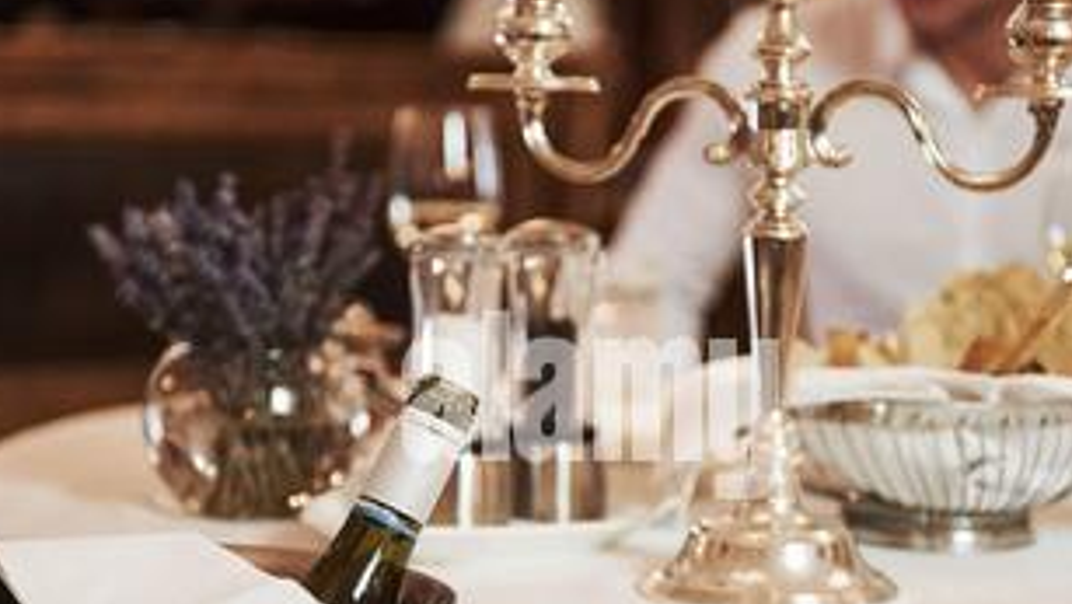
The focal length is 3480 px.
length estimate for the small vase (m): 0.15
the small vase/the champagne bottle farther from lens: small vase
